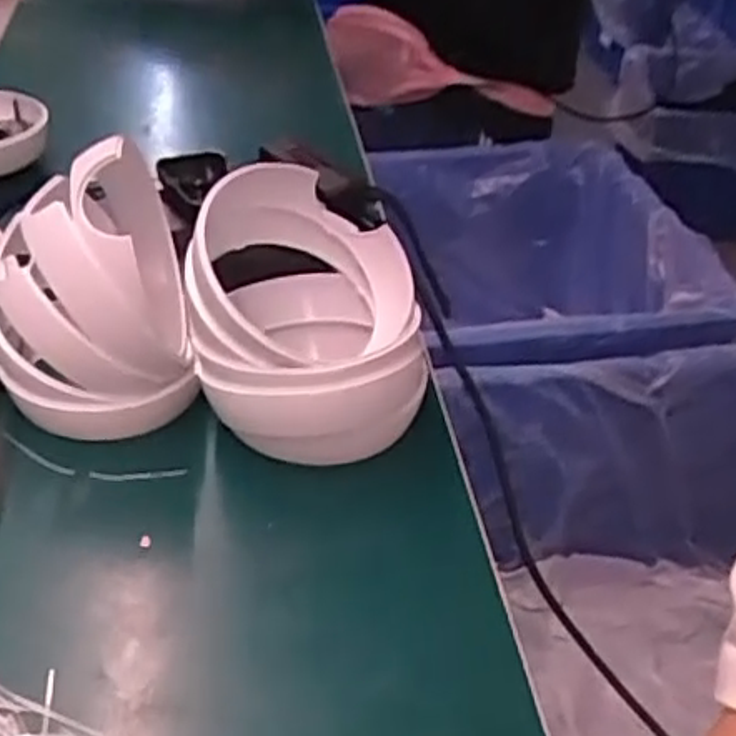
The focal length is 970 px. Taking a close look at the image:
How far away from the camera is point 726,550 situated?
1021 mm

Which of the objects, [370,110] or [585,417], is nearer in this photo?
[585,417]

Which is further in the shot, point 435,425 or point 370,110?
point 370,110

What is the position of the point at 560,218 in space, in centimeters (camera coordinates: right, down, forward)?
(25.7, -19.9, 135.4)

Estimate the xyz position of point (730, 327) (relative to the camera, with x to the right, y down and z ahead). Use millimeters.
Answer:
(352, -38, 984)

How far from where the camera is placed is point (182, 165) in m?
0.746

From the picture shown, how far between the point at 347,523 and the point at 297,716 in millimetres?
115

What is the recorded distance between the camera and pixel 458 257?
1343 millimetres

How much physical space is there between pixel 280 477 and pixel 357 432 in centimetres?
4.9

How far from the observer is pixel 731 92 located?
2730 millimetres

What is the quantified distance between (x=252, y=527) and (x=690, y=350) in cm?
57.0

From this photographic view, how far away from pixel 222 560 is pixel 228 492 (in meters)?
0.043

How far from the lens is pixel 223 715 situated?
0.381m

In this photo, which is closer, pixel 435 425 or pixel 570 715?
pixel 435 425

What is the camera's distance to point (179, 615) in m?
0.421

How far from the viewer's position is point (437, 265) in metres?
1.331

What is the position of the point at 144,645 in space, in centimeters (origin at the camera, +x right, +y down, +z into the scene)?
(-9.6, 11.9, 40.2)

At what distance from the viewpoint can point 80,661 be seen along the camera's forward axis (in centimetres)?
39.1

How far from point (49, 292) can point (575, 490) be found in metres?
0.626

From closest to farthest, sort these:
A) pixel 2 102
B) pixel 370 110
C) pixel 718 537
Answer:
pixel 2 102 → pixel 718 537 → pixel 370 110

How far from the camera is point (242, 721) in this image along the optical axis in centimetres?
38.0

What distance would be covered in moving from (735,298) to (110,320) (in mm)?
732

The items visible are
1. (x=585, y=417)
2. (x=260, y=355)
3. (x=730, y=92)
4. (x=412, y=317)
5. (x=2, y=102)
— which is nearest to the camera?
(x=260, y=355)
